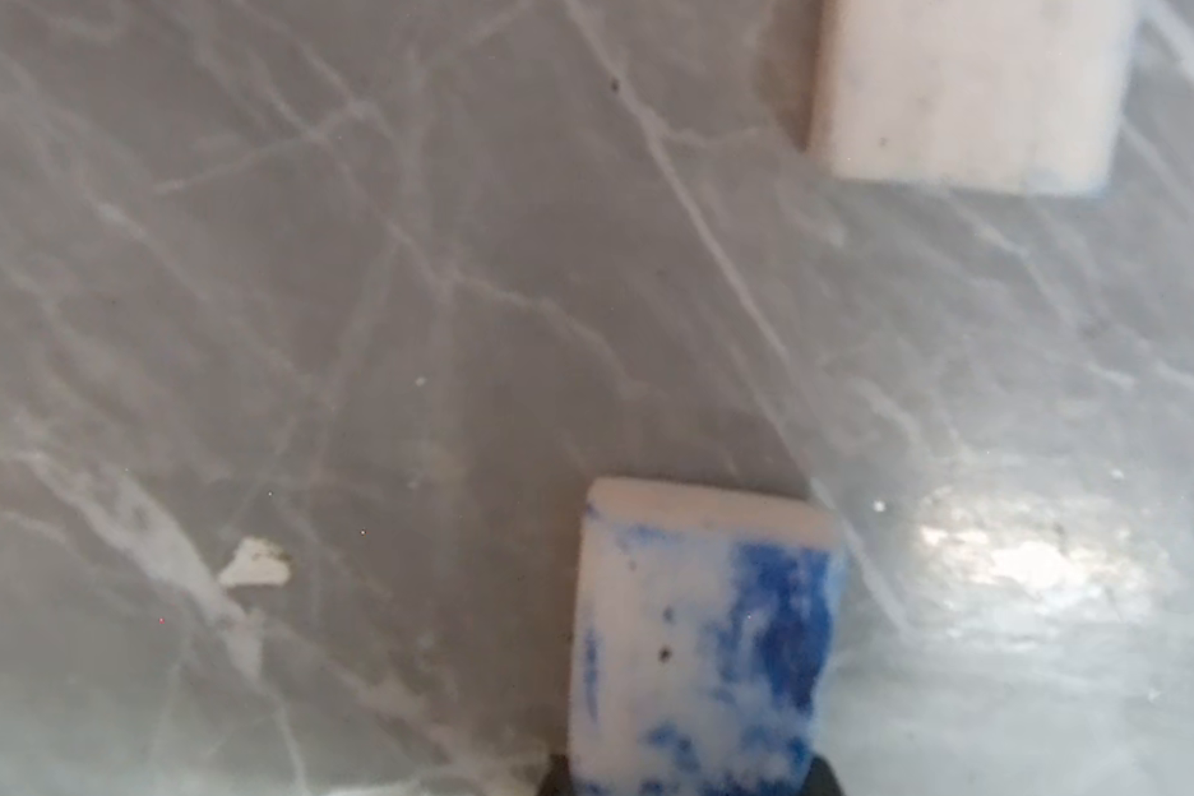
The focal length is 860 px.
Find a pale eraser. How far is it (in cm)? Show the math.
Location: (713, 572)
Endpoints: (569, 701), (813, 726)
Span in pixels = √((813 - 569)² + (726 - 701)²) = 245 px
Physical span ≈ 2.4 cm
Depth = focal length · physical span / span in pixels = 860 · 2.4 / 245 = 8.4 cm
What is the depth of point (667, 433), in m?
0.088
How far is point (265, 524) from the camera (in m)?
0.091
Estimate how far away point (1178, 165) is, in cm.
8.1
